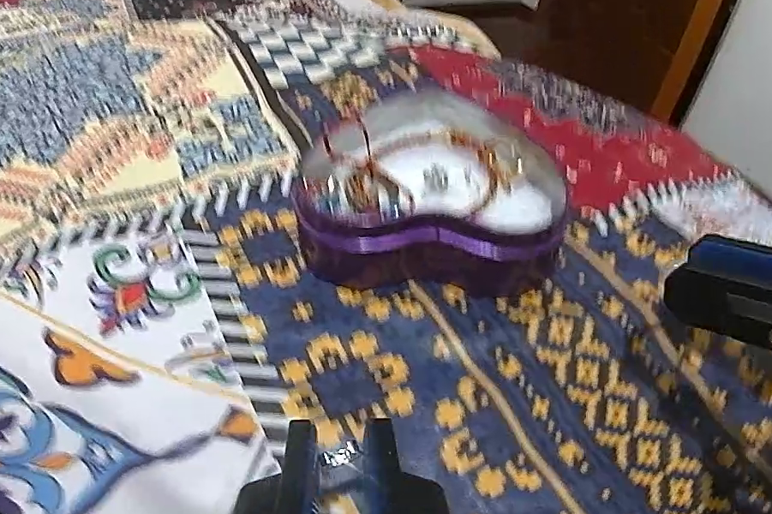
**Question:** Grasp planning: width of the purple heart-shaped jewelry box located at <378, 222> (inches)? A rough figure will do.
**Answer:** 4 inches.

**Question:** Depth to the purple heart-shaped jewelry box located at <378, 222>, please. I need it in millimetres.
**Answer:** 174 millimetres.

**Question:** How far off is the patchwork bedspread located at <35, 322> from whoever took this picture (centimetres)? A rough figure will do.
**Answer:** 18 centimetres.

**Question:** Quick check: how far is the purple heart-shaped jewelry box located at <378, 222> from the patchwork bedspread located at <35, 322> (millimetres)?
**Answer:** 133 millimetres.

